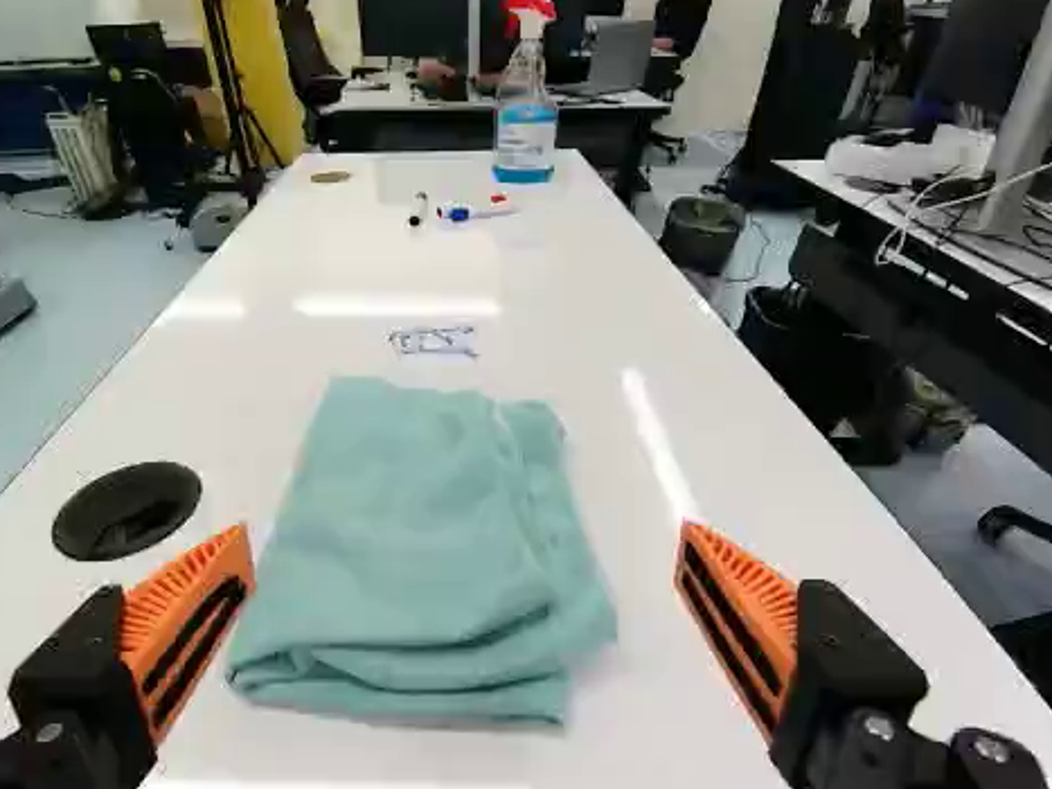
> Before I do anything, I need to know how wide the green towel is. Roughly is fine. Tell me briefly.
About 7in, judging by the image.
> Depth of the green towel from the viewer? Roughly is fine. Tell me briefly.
11in from the camera.
